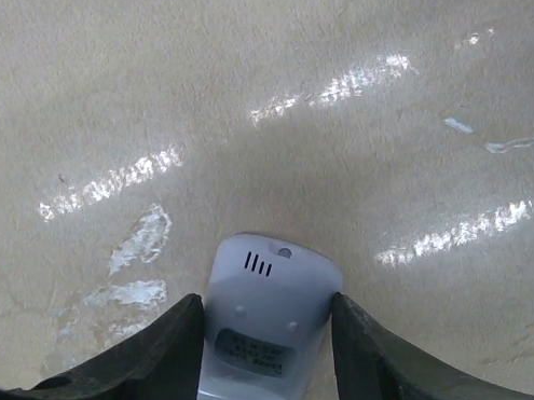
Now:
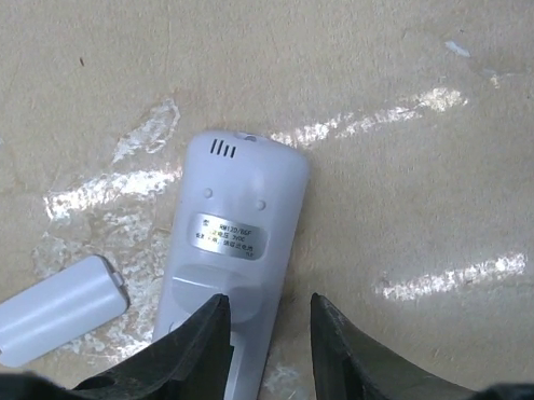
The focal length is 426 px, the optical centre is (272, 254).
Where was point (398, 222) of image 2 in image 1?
[411, 306]
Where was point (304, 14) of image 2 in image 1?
[290, 105]
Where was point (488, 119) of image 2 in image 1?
[497, 194]
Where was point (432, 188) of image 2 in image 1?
[443, 269]
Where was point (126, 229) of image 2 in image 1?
hidden
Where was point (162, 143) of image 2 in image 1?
[157, 252]
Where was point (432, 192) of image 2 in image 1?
[443, 273]
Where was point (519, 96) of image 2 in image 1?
[528, 167]
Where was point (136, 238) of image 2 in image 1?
hidden
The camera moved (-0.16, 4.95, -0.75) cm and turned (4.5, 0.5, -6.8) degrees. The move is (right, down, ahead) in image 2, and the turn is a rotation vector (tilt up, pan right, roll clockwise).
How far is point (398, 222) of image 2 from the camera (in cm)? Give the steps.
Same point in image 1: (411, 306)
Lens distortion: small
Corrected for the turn = (411, 306) rotated by (-4.5, -0.5, 6.8) degrees = (400, 356)
Shift in y = 356 - 222 = 134 px
Pixels from centre = 356 - 254 = 102 px
Depth = (focal length · move down - pixels from centre · move ahead) / shift = (426 · 4.95 - 102 · (-0.75)) / 134 = (2108.7 - (-76.5)) / 134 = 2185.2 / 134 = 16.3 cm
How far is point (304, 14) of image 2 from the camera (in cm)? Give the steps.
Same point in image 1: (290, 105)
Lens distortion: small
Corrected for the turn = (290, 105) rotated by (-4.5, -0.5, 6.8) degrees = (301, 144)
Shift in y = 144 - 14 = 130 px
Pixels from centre = 144 - 254 = -110 px
Depth = (focal length · move down - pixels from centre · move ahead) / shift = (426 · 4.95 - (-110) · (-0.75)) / 130 = (2108.7 - 82.5) / 130 = 2026.2 / 130 = 15.6 cm
